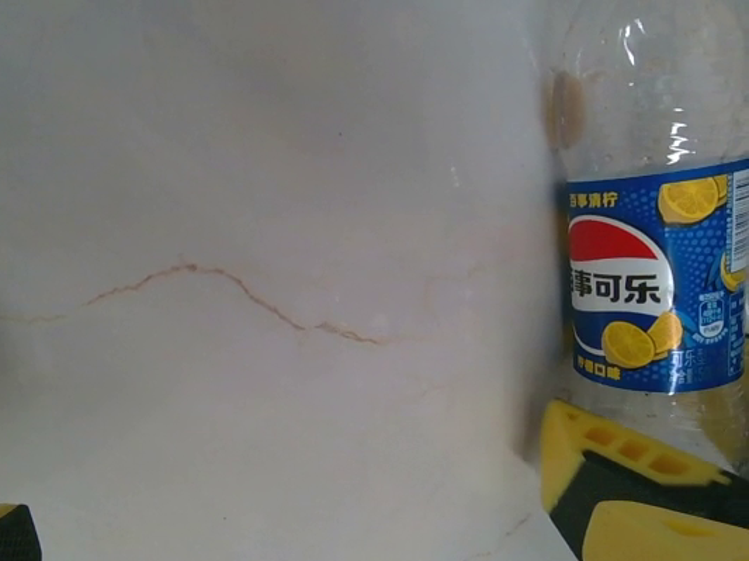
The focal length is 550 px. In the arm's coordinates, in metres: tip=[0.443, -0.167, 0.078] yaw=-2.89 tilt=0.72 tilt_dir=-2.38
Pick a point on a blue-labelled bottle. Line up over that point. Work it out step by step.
Blue-labelled bottle: at (654, 80)
Going straight down, the gripper lands at: (168, 442)
Offset right in the image ≈ 0.160 m
Offset up in the image ≈ 0.104 m
Image right, in the arm's axes = (cos(yaw), sin(yaw)) = (cos(-2.89), sin(-2.89)) = (-0.969, -0.249)
Image up, in the arm's axes = (-sin(yaw), cos(yaw)) = (0.249, -0.969)
Move = offset right * image right + offset up * image up = 0.160 * (-0.969, -0.249) + 0.104 * (0.249, -0.969) = (-0.129, -0.141) m
Goal = tip + move = (0.443, -0.167) + (-0.129, -0.141) = (0.314, -0.308) m
Distance to move = sqrt((-0.129)^2 + (-0.141)^2) = 0.191 m
Lined up before moving (within 0.02 m)? 0.191 >= 0.02, so no
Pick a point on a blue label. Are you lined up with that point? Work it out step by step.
Blue label: at (659, 241)
Going straight down, the gripper lands at: (168, 442)
Offset right in the image ≈ 0.163 m
Offset up in the image ≈ 0.050 m
Image right, in the arm's axes = (cos(yaw), sin(yaw)) = (cos(-2.89), sin(-2.89)) = (-0.969, -0.249)
Image up, in the arm's axes = (-sin(yaw), cos(yaw)) = (0.249, -0.969)
Move = offset right * image right + offset up * image up = 0.163 * (-0.969, -0.249) + 0.050 * (0.249, -0.969) = (-0.145, -0.089) m
Goal = tip + move = (0.443, -0.167) + (-0.145, -0.089) = (0.298, -0.256) m
Distance to move = sqrt((-0.145)^2 + (-0.089)^2) = 0.170 m
Lined up (within 0.02 m)? 0.170 >= 0.02, so no
